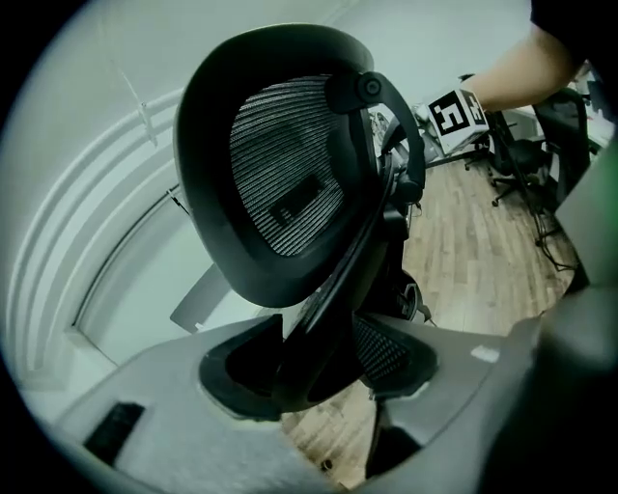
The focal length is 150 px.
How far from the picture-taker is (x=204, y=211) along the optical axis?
61mm

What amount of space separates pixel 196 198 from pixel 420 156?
0.337m

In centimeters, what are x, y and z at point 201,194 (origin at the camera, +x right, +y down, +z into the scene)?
(-5.2, -2.4, 5.7)

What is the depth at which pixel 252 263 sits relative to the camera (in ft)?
0.262

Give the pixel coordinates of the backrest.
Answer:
(281, 175)

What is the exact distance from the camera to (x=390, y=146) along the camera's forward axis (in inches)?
9.80

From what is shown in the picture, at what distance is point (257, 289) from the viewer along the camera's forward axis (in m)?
0.085

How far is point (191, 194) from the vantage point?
0.181 feet

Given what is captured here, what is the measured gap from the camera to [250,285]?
83 mm

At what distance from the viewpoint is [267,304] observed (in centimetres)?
9.1

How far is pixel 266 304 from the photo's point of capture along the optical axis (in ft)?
0.298

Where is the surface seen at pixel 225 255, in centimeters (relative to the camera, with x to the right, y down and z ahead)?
(-4.7, 0.5, 7.3)
